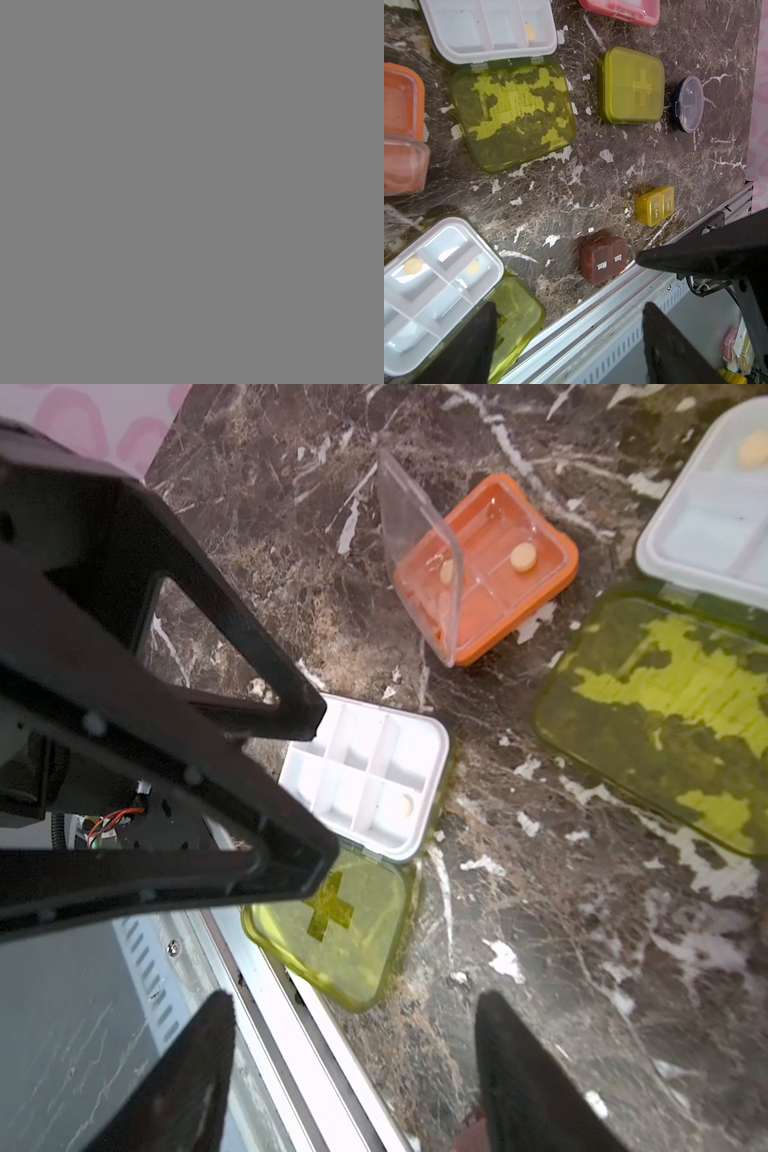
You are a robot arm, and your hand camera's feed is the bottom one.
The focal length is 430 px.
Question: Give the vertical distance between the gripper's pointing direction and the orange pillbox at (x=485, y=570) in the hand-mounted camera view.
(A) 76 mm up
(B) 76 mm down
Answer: (A) 76 mm up

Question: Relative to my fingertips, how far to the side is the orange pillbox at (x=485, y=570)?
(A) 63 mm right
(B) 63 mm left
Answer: (A) 63 mm right

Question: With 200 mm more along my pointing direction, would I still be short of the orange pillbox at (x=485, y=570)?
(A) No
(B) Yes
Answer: (A) No

